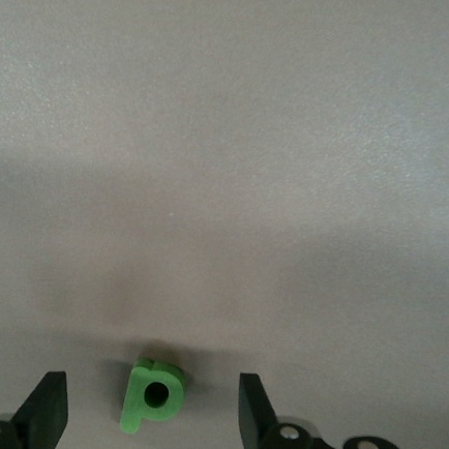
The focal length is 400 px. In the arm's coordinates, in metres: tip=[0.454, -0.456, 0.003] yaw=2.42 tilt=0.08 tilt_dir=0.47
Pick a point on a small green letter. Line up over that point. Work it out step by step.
Small green letter: at (156, 383)
Going straight down, the gripper lands at: (152, 398)
Error right in the picture ≈ 0.002 m
Error up in the picture ≈ 0.004 m
Picture right, in the arm's axes = (cos(yaw), sin(yaw)) = (cos(2.42), sin(2.42)) = (-0.751, 0.661)
Picture up, in the arm's axes = (-sin(yaw), cos(yaw)) = (-0.661, -0.751)
Move = error right * picture right + error up * picture up = 0.002 * (-0.751, 0.661) + 0.004 * (-0.661, -0.751) = (-0.004, -0.002) m
New position = tip + move = (0.454, -0.456) + (-0.004, -0.002) = (0.450, -0.458) m
Length of the move = sqrt((-0.004)^2 + (-0.002)^2) = 0.004 m
Lined up already (within 0.02 m)? 0.004 < 0.02, so yes
